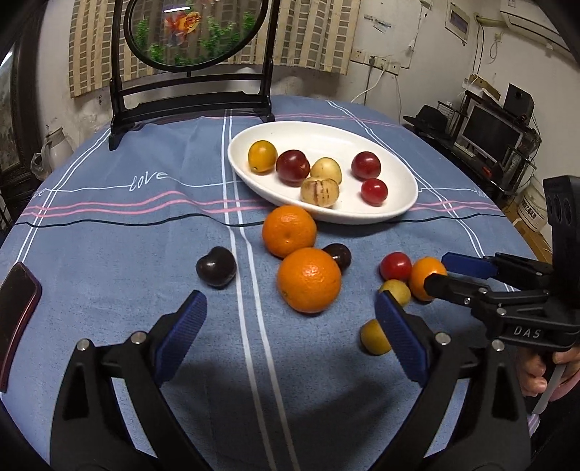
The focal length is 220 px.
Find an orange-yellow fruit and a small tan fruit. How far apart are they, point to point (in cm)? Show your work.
Orange-yellow fruit: pixel (309, 280), depth ≈ 13.4 cm
Small tan fruit: pixel (317, 192), depth ≈ 20.6 cm
Gap across the image ≈ 6.8 cm
Depth gap = 20.6 - 13.4 = 7.2 cm
Total distance = sqrt(gap across the image^2 + depth gap^2) = sqrt(6.8^2 + 7.2^2) = 9.9 cm
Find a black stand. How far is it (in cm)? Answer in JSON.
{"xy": [123, 120], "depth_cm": 34.0}
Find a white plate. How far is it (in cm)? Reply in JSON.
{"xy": [317, 139], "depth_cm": 35.7}
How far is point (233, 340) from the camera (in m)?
0.13
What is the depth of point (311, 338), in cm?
14.3
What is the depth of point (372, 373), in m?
0.12
